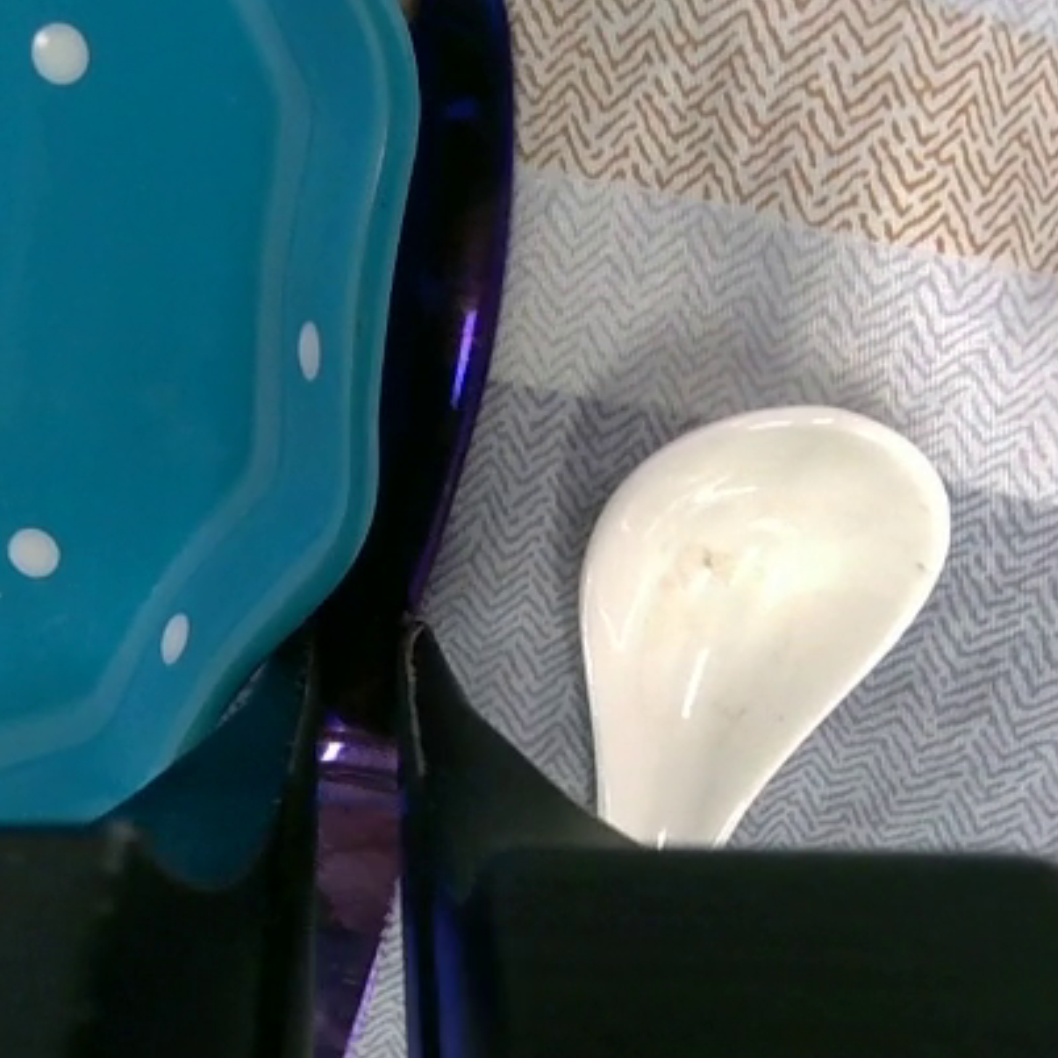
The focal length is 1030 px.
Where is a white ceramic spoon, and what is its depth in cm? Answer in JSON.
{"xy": [767, 556], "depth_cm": 12.9}
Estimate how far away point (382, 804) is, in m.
0.147
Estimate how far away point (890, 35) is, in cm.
11.4
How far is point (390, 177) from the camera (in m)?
0.112
